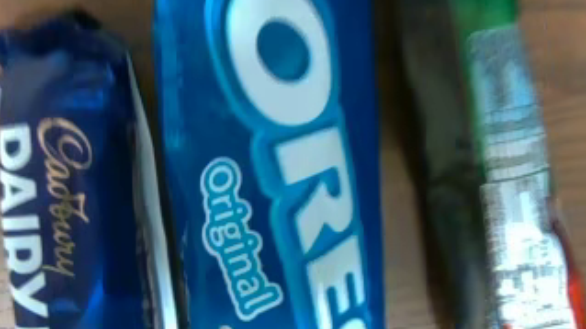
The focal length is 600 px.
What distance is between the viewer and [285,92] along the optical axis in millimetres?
117

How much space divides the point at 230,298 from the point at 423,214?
66 millimetres

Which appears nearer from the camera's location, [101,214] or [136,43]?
[101,214]

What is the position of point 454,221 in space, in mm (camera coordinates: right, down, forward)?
(38, 13, 138)

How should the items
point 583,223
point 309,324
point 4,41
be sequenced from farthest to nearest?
point 583,223 > point 4,41 > point 309,324

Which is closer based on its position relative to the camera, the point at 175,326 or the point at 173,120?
the point at 173,120

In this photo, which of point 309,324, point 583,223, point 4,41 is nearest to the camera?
point 309,324

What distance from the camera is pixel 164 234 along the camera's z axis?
0.142 m

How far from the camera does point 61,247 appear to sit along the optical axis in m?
0.124

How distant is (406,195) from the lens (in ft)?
0.522

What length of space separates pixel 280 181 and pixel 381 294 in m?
0.034

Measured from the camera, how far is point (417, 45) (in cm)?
13.7

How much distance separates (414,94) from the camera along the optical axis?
14.3 centimetres

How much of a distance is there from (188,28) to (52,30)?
36 millimetres

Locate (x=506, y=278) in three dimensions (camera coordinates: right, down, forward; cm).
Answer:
(4.9, 2.6, 13.4)

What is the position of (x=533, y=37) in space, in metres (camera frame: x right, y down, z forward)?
(0.066, -0.035, 0.161)

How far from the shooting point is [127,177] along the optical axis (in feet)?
0.435

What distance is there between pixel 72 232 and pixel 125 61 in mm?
39

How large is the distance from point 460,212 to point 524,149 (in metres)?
0.020

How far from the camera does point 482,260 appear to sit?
135 millimetres

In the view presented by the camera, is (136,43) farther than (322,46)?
Yes

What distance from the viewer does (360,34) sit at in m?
0.126
